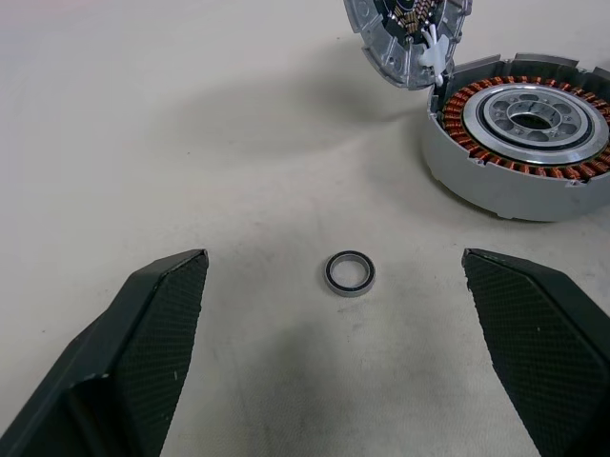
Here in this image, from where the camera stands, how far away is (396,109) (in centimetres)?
20.7

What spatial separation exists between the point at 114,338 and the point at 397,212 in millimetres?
125

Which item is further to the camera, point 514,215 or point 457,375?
point 514,215

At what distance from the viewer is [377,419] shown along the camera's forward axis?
0.368ft

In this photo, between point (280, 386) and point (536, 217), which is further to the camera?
point (536, 217)

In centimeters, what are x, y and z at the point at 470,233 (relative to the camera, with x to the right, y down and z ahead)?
(6.7, 0.2, 15.1)

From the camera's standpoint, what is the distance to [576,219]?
150 mm

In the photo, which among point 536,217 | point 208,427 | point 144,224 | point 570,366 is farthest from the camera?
point 144,224

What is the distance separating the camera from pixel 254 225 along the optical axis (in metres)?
0.164

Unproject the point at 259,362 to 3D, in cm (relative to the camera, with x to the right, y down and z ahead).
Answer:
(-1.5, 4.5, 12.6)

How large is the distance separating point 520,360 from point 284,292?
8.4 cm

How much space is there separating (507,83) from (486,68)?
0.014m

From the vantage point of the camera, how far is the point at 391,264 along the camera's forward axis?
14.5 cm

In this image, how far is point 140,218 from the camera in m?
0.172

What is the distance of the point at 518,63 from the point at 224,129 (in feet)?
0.504

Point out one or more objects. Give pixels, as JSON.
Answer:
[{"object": "tiny washer ring", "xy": [350, 272]}]

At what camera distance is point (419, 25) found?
168 mm

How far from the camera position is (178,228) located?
0.166 meters
